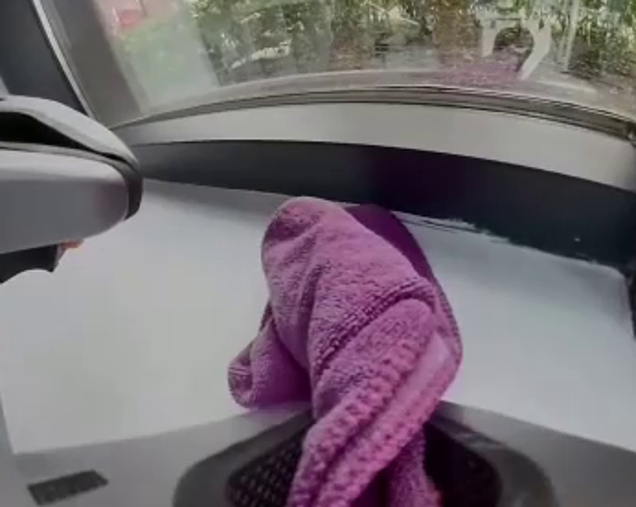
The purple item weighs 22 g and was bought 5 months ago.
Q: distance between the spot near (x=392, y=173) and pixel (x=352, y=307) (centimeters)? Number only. 9.3
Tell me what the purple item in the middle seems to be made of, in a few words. soft, fluffy towelling or microfibre fabric
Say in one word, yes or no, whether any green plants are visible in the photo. Yes
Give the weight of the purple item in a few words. 22 g
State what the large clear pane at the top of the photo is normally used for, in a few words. seeing outside and letting in light
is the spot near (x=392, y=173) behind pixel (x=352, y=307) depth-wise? Yes.
